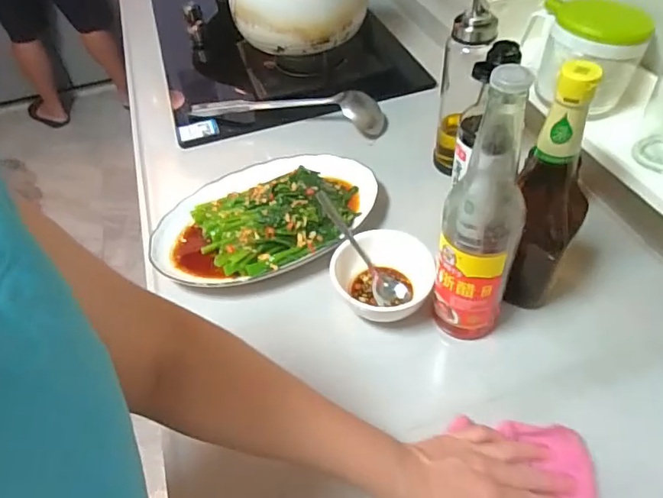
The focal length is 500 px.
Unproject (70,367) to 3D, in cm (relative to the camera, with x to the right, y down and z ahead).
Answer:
(-11.0, 5.0, 21.0)

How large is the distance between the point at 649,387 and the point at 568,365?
2.90 inches

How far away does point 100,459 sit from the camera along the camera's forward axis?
0.226 metres

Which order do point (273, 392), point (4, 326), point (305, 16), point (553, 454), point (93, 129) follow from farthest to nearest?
point (93, 129) → point (305, 16) → point (553, 454) → point (273, 392) → point (4, 326)

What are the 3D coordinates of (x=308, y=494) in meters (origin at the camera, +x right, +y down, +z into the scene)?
(-0.021, 0.226, 0.460)

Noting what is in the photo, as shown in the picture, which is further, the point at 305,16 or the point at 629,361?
the point at 305,16

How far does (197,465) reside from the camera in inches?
18.03

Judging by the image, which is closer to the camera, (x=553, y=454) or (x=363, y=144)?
(x=553, y=454)

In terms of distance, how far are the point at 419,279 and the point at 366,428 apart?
23.4cm

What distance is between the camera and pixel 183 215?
0.661 m

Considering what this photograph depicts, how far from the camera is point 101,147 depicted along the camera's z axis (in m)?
1.961

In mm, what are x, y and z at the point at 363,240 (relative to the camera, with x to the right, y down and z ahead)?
(37, -9, 581)

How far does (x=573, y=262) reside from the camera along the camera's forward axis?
58.4 cm

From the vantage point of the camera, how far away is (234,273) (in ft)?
1.941

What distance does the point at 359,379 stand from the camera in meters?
0.535

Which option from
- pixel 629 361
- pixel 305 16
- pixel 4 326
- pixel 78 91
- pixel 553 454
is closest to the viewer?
pixel 4 326

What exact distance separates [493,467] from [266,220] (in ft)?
1.218

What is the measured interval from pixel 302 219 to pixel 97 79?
2294mm

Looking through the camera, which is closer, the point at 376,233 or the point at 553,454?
the point at 553,454

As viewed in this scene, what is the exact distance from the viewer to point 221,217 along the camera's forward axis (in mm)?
638

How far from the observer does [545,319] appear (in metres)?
0.537

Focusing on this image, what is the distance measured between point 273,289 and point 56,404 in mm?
395

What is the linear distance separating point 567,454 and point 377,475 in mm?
180
